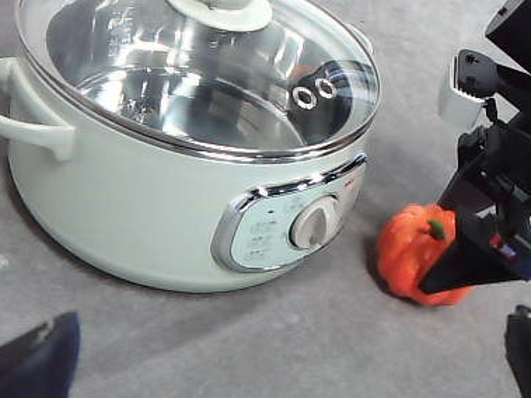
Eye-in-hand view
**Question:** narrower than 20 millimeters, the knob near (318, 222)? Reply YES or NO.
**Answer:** NO

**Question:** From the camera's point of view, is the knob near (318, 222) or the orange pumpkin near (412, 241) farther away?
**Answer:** The orange pumpkin

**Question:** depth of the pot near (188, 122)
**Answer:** 495 millimeters

